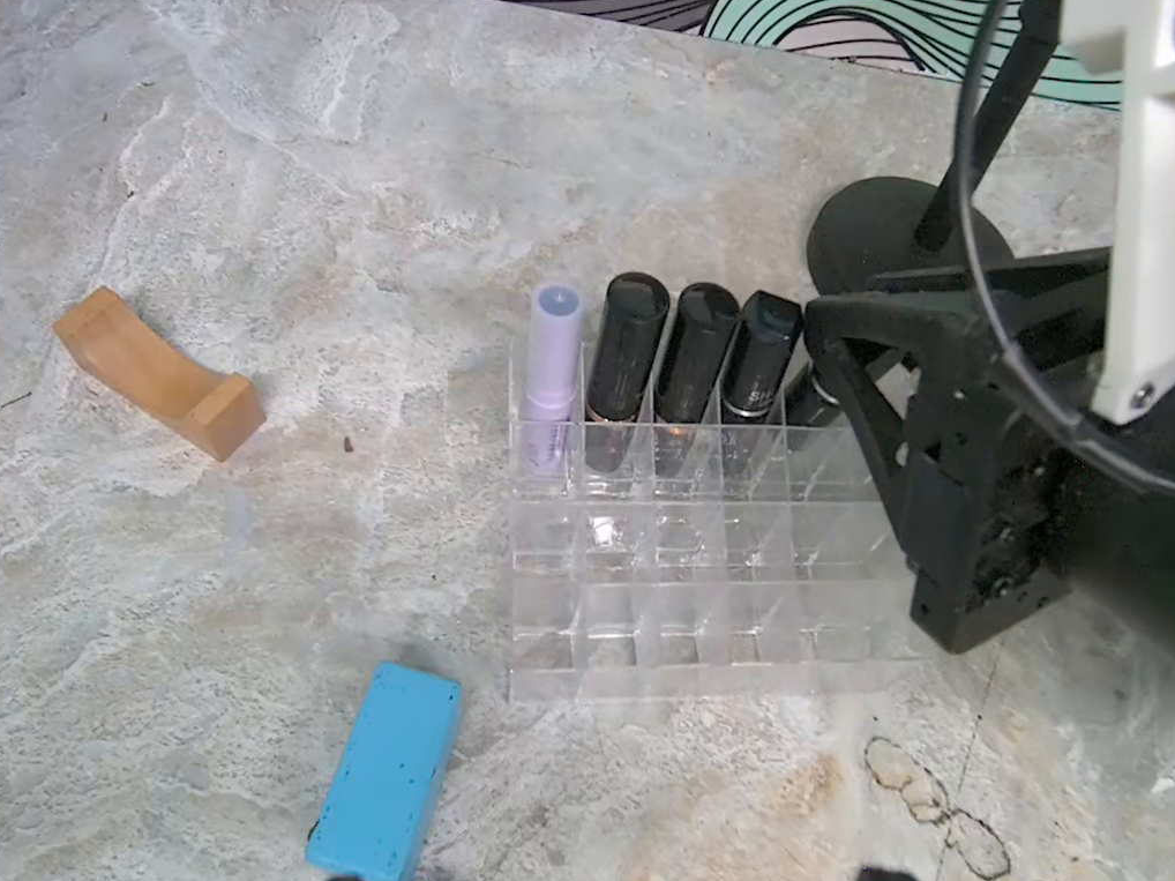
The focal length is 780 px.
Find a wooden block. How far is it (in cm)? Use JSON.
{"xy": [156, 374], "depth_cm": 30.3}
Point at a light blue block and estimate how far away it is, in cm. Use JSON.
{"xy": [387, 778], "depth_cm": 23.1}
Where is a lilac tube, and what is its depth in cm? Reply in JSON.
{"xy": [554, 357], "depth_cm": 24.7}
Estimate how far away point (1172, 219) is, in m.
0.152
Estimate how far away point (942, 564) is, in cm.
19.2
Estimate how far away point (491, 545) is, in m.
0.304
